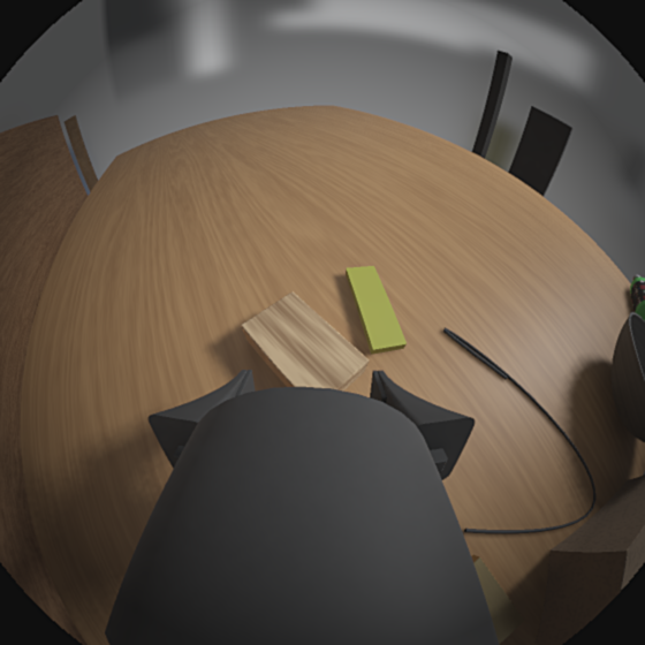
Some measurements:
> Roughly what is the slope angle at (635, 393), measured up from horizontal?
69°.
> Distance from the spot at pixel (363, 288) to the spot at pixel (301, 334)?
70 millimeters.
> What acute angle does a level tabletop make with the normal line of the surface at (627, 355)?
18°.
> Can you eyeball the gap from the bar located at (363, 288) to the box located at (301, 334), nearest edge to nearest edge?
14 millimeters.
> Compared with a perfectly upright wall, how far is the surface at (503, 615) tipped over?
90°.
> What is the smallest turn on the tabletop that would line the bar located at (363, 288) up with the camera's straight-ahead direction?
13°.
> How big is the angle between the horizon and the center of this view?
55°.
